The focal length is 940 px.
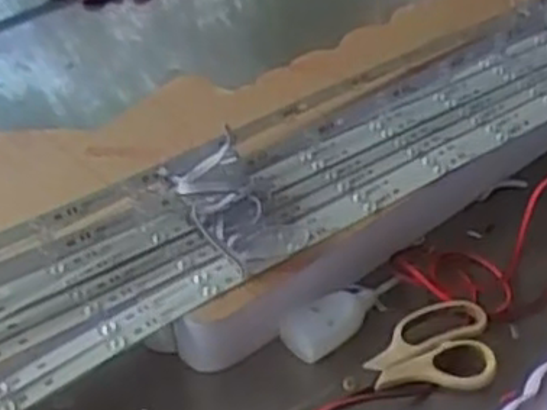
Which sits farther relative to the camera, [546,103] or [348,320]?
[546,103]

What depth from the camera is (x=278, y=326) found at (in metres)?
0.713

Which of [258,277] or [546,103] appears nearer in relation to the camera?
[258,277]

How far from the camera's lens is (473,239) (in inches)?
31.89

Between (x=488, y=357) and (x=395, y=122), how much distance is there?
0.252m

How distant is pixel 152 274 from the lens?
71.0 cm

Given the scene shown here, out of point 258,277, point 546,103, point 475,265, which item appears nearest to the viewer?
point 258,277

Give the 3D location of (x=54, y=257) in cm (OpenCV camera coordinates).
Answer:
(-16.2, 3.9, 70.6)

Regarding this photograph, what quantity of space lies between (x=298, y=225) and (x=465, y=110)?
230mm

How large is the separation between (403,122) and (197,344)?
295mm

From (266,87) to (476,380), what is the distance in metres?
0.377

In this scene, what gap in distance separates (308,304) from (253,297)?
51 millimetres

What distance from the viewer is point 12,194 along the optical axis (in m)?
0.807

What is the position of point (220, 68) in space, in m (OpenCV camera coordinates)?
(-0.073, -0.189, 1.350)

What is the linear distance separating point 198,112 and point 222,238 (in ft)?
0.682

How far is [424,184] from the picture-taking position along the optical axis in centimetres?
79.1

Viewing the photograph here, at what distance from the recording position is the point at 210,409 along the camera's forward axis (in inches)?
26.87

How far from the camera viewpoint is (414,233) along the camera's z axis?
2.663 ft

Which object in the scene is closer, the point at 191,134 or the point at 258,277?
the point at 258,277

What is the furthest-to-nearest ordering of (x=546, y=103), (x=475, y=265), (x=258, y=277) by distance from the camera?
(x=546, y=103) → (x=475, y=265) → (x=258, y=277)

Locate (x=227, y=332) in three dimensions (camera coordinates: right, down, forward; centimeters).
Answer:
(-3.4, 9.4, 69.2)

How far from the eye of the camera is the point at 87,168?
82.6cm

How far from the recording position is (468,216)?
83.5 cm
